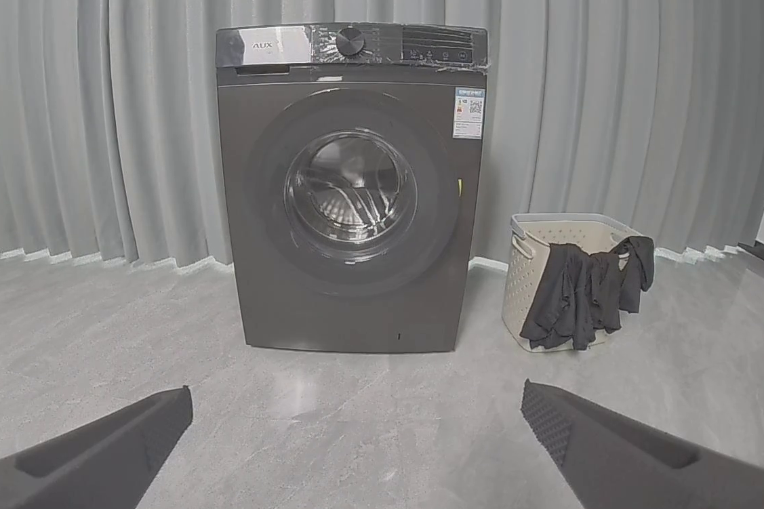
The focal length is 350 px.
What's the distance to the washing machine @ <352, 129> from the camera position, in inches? Around 29.1 inches.
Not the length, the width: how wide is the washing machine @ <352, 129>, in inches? Around 23.0 inches.
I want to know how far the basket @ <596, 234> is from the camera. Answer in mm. Around 1033 millimeters.
